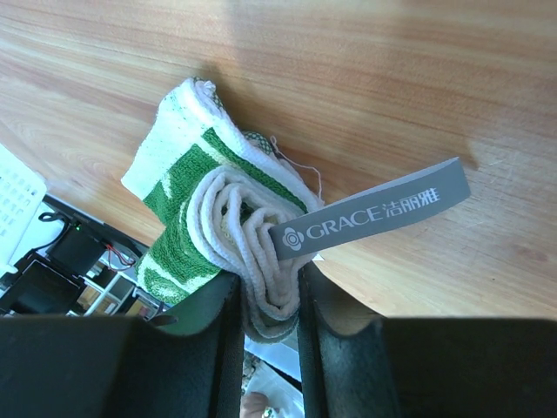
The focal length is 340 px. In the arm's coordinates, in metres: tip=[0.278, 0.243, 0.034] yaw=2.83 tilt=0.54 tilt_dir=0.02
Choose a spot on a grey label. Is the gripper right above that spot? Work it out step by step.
Grey label: pixel (393, 205)
Going straight down, the gripper lands at: (294, 217)
Offset right in the picture: about 0.035 m
Offset up in the picture: about 0.058 m
Picture right, in the arm's axes = (cos(yaw), sin(yaw)) = (cos(2.83), sin(2.83)) = (-0.952, 0.307)
Picture up, in the arm's axes = (-sin(yaw), cos(yaw)) = (-0.307, -0.952)
Move = offset right * picture right + offset up * picture up = 0.035 * (-0.952, 0.307) + 0.058 * (-0.307, -0.952) = (-0.051, -0.044) m
New position = tip + move = (0.278, 0.243) + (-0.051, -0.044) = (0.227, 0.199) m
Length of the move = sqrt((-0.051)^2 + (-0.044)^2) = 0.067 m
Lined up (within 0.02 m)? 0.067 >= 0.02, so no
